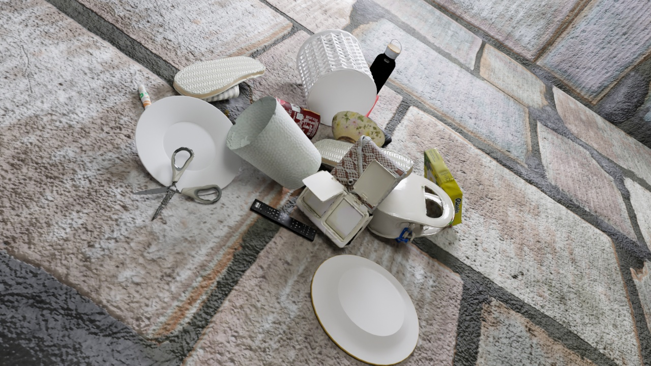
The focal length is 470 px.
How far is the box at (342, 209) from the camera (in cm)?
90.5
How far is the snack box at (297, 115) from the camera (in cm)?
113.4
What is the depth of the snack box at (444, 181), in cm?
119.6
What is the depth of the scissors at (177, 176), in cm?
84.7
